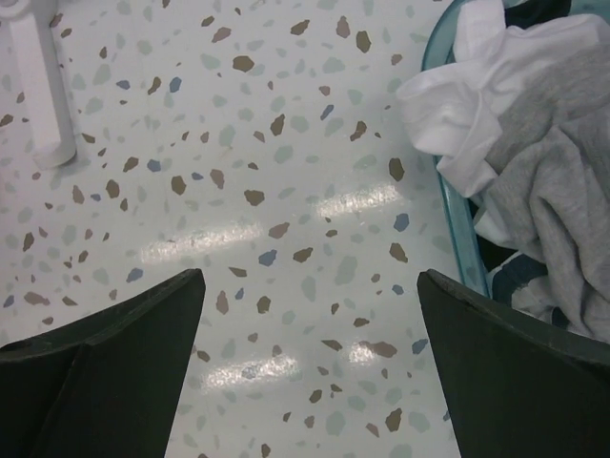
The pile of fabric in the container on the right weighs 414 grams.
Query: How far does the camera sit from the point at column 134, row 309, in millimetres?
Result: 100 mm.
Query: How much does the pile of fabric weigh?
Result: The pile of fabric weighs 414 grams.
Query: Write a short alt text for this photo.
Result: Two dark gripper fingers over a speckled white surface, with a teal container of cloth items on the right.
Query: Distance from the point at column 78, row 81 to the point at column 468, row 18, in millimetres?
Result: 373 mm.
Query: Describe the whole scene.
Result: A pale surface with grey and brown speckles fills most of the view and shows a few bright reflections. On the right, a teal-edged container holds white, grey and dark fabric, and a white bar with a rounded end is at the upper left. Two dark gripper fingers reach in from the bottom, with nothing held between them.
Query: distance from the teal basin at column 455, row 222 to the point at column 296, row 310, in millimetres?
Result: 160 mm.
Query: Please tell me the depth of the point at column 468, row 18 as seen from the camera. In millimetres, please.
Result: 226 mm.
